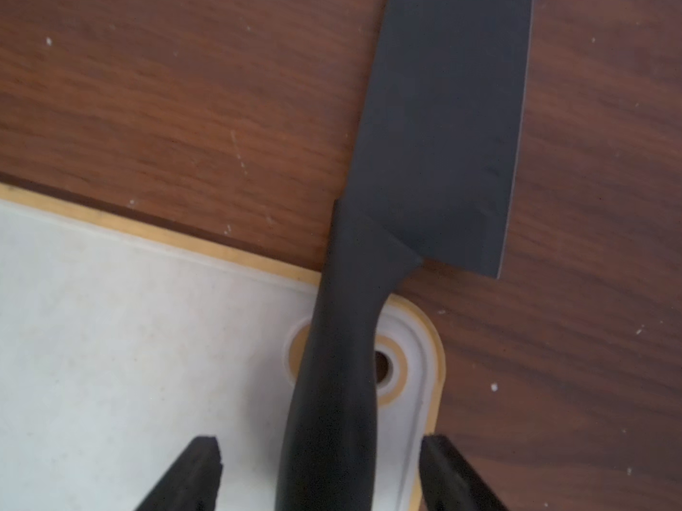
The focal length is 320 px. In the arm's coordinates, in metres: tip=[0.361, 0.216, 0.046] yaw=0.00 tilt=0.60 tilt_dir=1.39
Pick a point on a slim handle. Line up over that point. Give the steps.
Slim handle: at (329, 440)
Spot straight below the gripper: (302, 428)
Gap right in the picture ~ 0.009 m
Gap up in the picture ~ -0.004 m
Picture right, in the arm's axes = (cos(yaw), sin(yaw)) = (cos(0.00), sin(0.00)) = (1.000, 0.000)
Picture up, in the arm's axes = (-sin(yaw), cos(yaw)) = (0.000, 1.000)
Move = gap right * picture right + gap up * picture up = 0.009 * (1.000, 0.000) + (-0.004) * (0.000, 1.000) = (0.009, -0.004) m
New position = tip + move = (0.361, 0.216) + (0.009, -0.004) = (0.370, 0.212) m
Length of the move = sqrt(0.009**2 + (-0.004)**2) = 0.010 m
Lined up to begin with (within 0.02 m)? 0.010 < 0.02, so yes
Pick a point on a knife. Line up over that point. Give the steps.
Knife: at (422, 203)
Spot straight below the gripper: (302, 428)
Gap right in the picture ~ 0.050 m
Gap up in the picture ~ 0.075 m
Picture right, in the arm's axes = (cos(yaw), sin(yaw)) = (cos(0.00), sin(0.00)) = (1.000, 0.000)
Picture up, in the arm's axes = (-sin(yaw), cos(yaw)) = (0.000, 1.000)
Move = gap right * picture right + gap up * picture up = 0.050 * (1.000, 0.000) + 0.075 * (0.000, 1.000) = (0.050, 0.075) m
New position = tip + move = (0.361, 0.216) + (0.050, 0.075) = (0.411, 0.291) m
Length of the move = sqrt(0.050**2 + 0.075**2) = 0.090 m
Lined up to begin with (within 0.02 m)? 0.090 >= 0.02, so no
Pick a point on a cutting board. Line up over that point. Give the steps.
Cutting board: at (53, 337)
Spot straight below the gripper: (302, 428)
Gap right in the picture ~ -0.085 m
Gap up in the picture ~ 0.026 m
Picture right, in the arm's axes = (cos(yaw), sin(yaw)) = (cos(0.00), sin(0.00)) = (1.000, 0.000)
Picture up, in the arm's axes = (-sin(yaw), cos(yaw)) = (0.000, 1.000)
Move = gap right * picture right + gap up * picture up = -0.085 * (1.000, 0.000) + 0.026 * (0.000, 1.000) = (-0.085, 0.026) m
New position = tip + move = (0.361, 0.216) + (-0.085, 0.026) = (0.276, 0.242) m
Length of the move = sqrt((-0.085)**2 + 0.026**2) = 0.089 m
Lined up to begin with (within 0.02 m)? 0.089 >= 0.02, so no
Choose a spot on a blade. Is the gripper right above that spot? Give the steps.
Blade: at (438, 137)
Spot straight below the gripper: (302, 428)
Gap right in the picture ~ 0.057 m
Gap up in the picture ~ 0.102 m
Picture right, in the arm's axes = (cos(yaw), sin(yaw)) = (cos(0.00), sin(0.00)) = (1.000, 0.000)
Picture up, in the arm's axes = (-sin(yaw), cos(yaw)) = (0.000, 1.000)
Move = gap right * picture right + gap up * picture up = 0.057 * (1.000, 0.000) + 0.102 * (0.000, 1.000) = (0.057, 0.102) m
New position = tip + move = (0.361, 0.216) + (0.057, 0.102) = (0.418, 0.318) m
Length of the move = sqrt(0.057**2 + 0.102**2) = 0.117 m
Lined up (within 0.02 m)? 0.117 >= 0.02, so no
